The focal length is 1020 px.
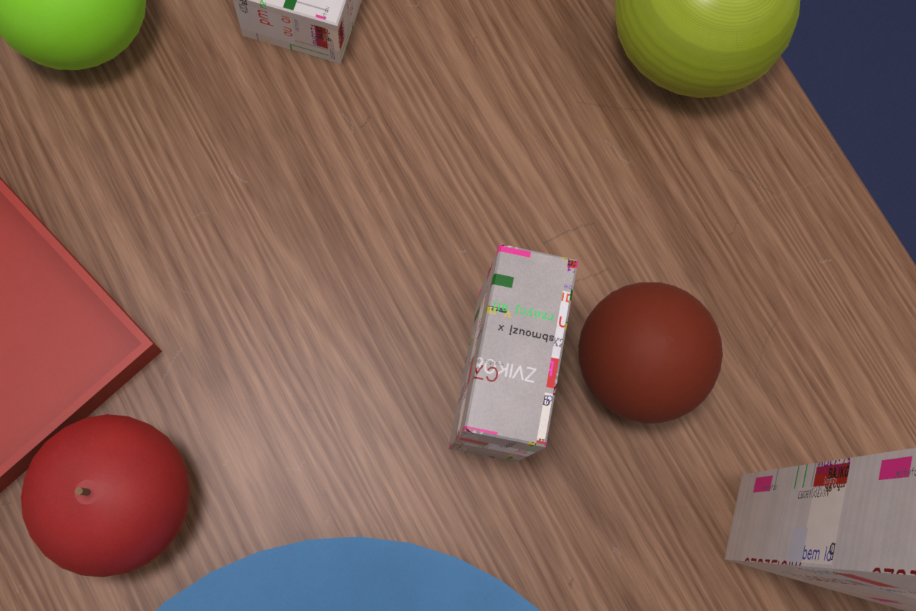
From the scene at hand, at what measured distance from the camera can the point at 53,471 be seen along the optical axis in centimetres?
35.8

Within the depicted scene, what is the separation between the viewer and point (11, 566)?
1.310 ft

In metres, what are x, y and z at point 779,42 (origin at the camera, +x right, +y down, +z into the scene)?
(0.132, -0.108, 0.416)

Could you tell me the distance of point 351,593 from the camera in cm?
39.4

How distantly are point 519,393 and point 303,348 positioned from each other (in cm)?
11.7

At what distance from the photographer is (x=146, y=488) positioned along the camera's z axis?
1.185 ft

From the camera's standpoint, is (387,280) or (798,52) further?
(798,52)

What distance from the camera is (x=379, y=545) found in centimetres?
39.2

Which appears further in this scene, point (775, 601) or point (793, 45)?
point (793, 45)

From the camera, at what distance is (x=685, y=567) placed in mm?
419

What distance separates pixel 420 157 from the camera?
449mm

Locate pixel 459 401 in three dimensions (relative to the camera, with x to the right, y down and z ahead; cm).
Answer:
(0.1, 3.8, 41.0)

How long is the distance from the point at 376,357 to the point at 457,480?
6.1cm

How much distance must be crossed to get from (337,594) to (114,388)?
0.402 ft

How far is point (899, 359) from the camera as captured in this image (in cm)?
44.5

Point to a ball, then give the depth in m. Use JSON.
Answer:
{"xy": [650, 352], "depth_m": 0.380}

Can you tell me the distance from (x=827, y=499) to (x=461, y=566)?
138 millimetres

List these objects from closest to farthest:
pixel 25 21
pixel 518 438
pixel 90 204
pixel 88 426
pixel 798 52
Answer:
pixel 518 438, pixel 88 426, pixel 25 21, pixel 90 204, pixel 798 52
